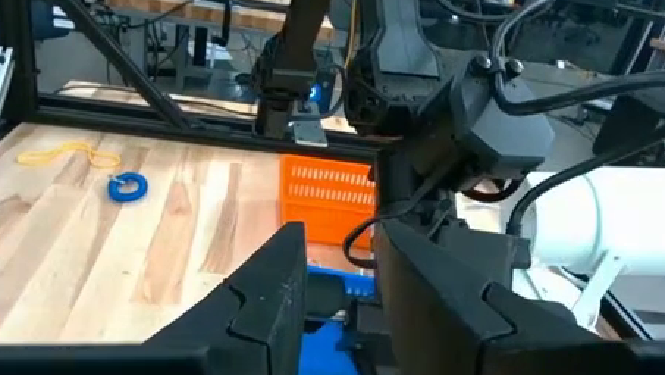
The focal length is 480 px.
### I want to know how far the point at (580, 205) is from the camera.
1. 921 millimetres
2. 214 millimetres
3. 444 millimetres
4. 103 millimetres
3

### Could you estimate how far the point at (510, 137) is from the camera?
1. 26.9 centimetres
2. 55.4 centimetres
1

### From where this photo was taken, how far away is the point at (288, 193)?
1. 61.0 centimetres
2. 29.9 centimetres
1

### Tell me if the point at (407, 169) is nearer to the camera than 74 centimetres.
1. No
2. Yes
2

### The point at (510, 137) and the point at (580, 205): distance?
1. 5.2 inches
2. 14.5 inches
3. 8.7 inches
3

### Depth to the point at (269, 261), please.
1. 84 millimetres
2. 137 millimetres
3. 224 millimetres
1

